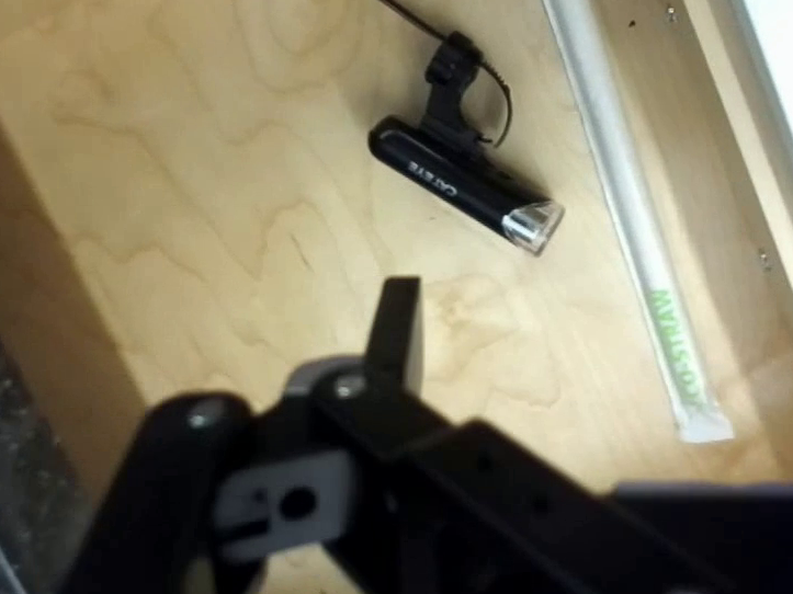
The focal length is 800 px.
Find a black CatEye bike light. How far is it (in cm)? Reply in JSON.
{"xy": [454, 180], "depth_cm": 31.9}
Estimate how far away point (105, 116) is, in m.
0.376
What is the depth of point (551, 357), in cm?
37.0
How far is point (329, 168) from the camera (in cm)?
36.3
